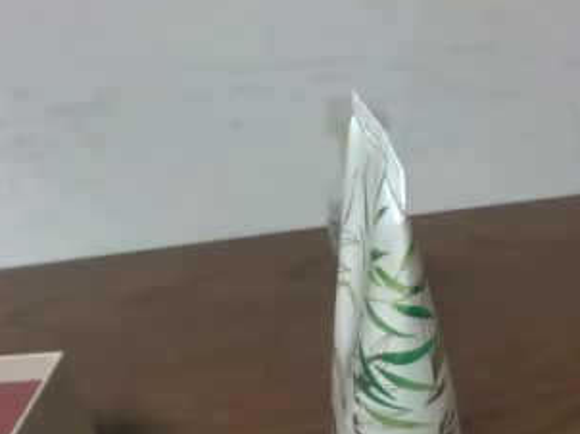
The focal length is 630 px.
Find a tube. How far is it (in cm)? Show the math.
Location: (398, 425)
Edge pixels: (330, 379), (451, 369)
Apparent size = √((451 - 330)² + (379 - 369)²) = 121 px
Physical size ≈ 3.4 cm
Distance from the camera = focal length · physical size / apparent size = 630 · 3.4 / 121 = 17.7 cm
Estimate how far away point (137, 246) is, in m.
0.599
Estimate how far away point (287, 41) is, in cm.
51.5
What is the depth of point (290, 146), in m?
0.561
